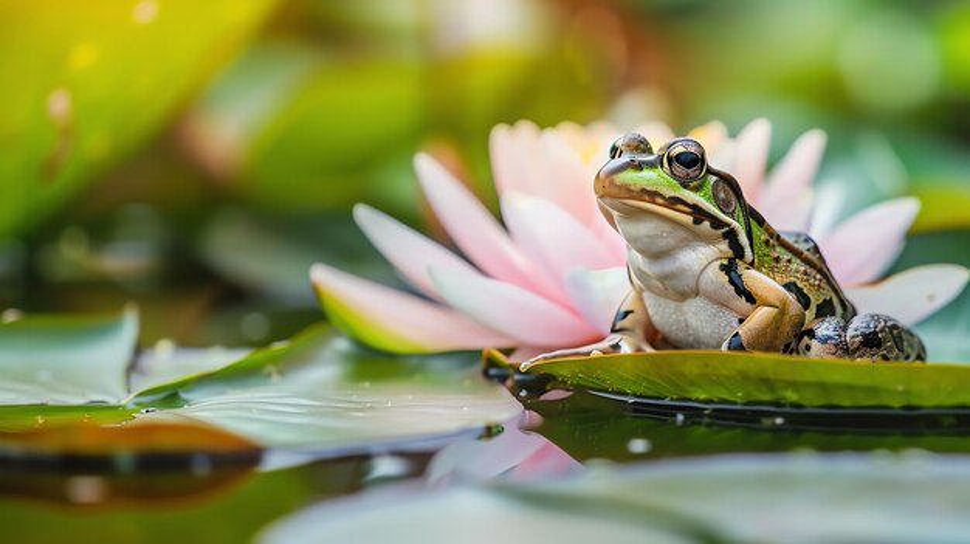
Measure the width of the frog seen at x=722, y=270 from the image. 3.4 cm
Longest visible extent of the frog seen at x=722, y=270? 8.0 cm
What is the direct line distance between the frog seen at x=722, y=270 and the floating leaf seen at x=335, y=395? 8.9 cm
